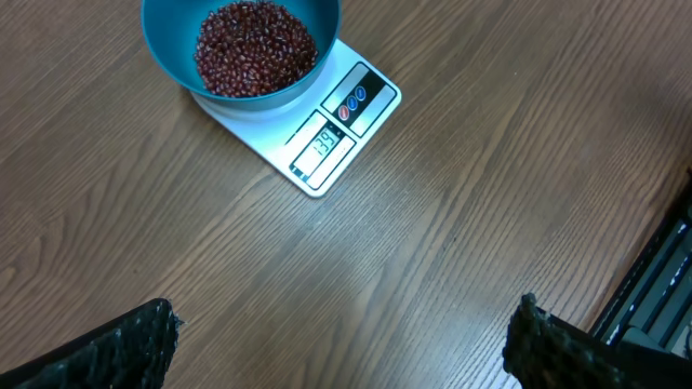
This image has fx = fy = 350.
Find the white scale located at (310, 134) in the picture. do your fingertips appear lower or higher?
lower
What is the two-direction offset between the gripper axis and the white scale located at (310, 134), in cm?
left 3.8 cm, then down 3.1 cm
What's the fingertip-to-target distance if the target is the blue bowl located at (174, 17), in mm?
about 336 mm
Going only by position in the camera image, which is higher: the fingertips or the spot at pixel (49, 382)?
the fingertips
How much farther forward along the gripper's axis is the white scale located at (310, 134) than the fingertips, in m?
about 0.282 m
